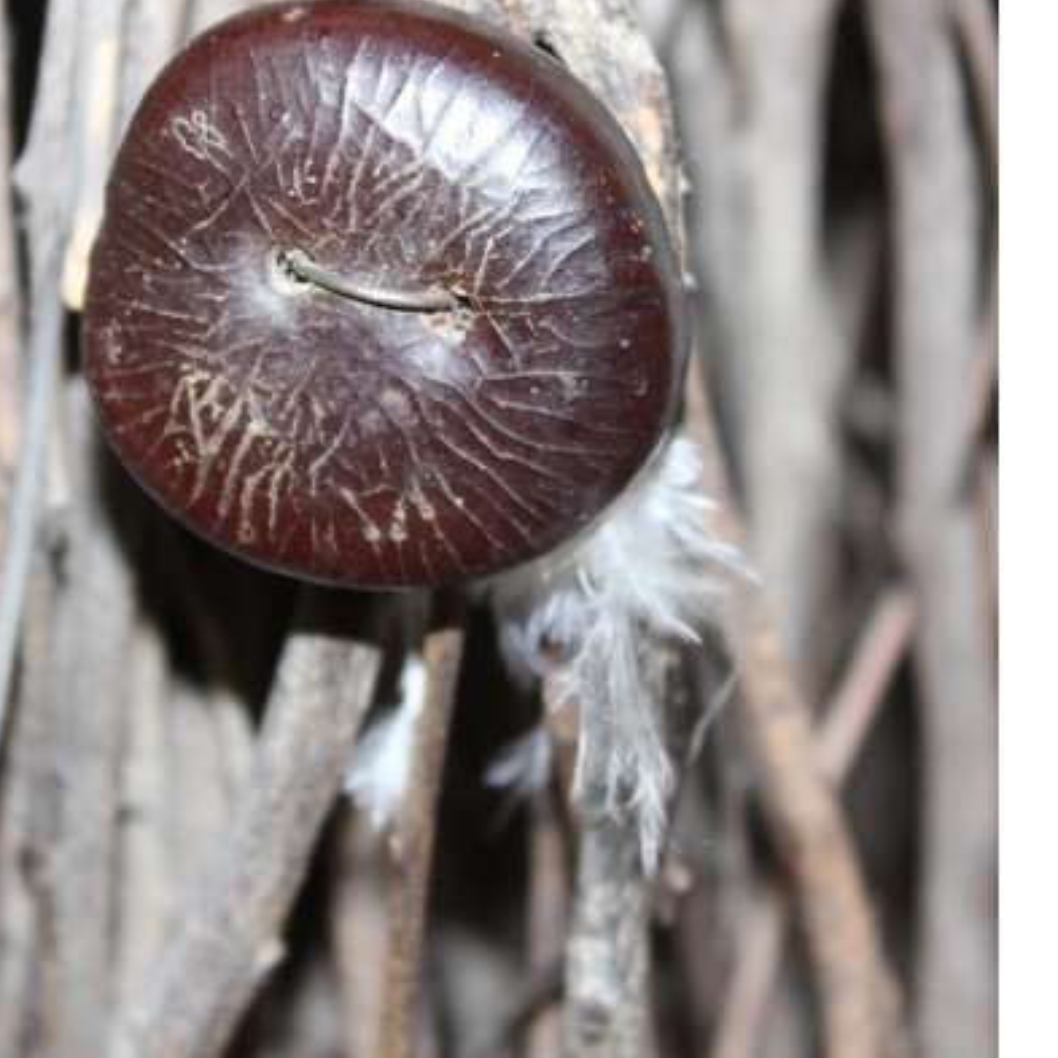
1. Judging by the image, how wide do you think the white fluffy fiber near (609, 620) is?
0.6 in
2. What does the brown seed pod near (383, 297) measure across?
[A] 1.7 in [B] 0.8 in
[A]
3. Let me check the distance from the brown seed pod near (383, 297) to the white fluffy fiber near (609, 620).
[A] 2.1 in [B] 1.3 in
[B]
